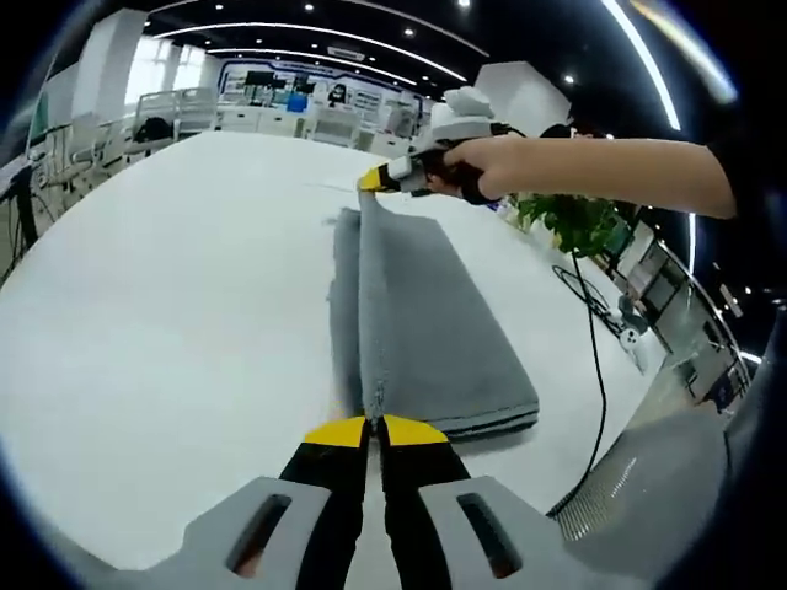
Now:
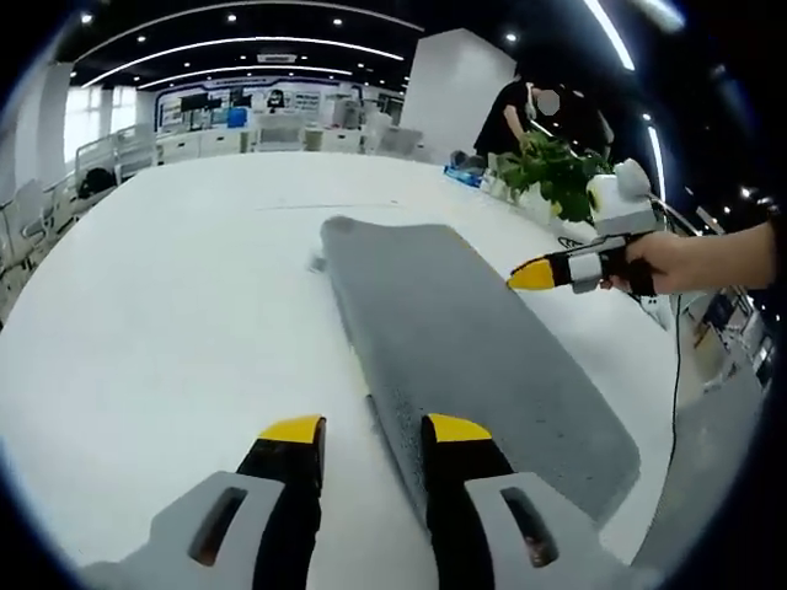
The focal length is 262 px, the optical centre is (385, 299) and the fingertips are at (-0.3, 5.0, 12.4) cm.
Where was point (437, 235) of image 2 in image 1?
[427, 227]
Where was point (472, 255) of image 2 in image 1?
[449, 248]
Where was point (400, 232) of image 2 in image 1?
[400, 220]
